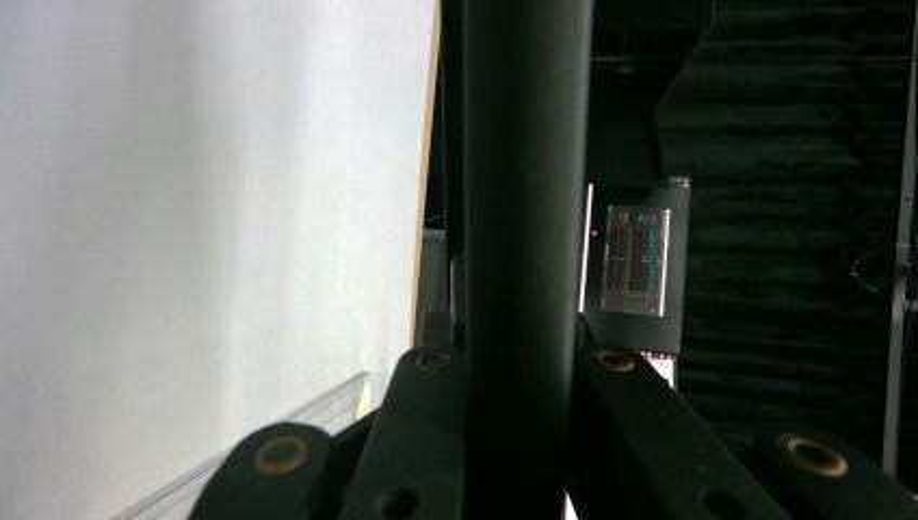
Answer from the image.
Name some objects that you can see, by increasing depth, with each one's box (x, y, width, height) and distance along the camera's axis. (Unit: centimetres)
1. computer monitor: [580, 178, 111, 175]; 162.1 cm
2. metal pole: [881, 13, 37, 461]; 190.6 cm

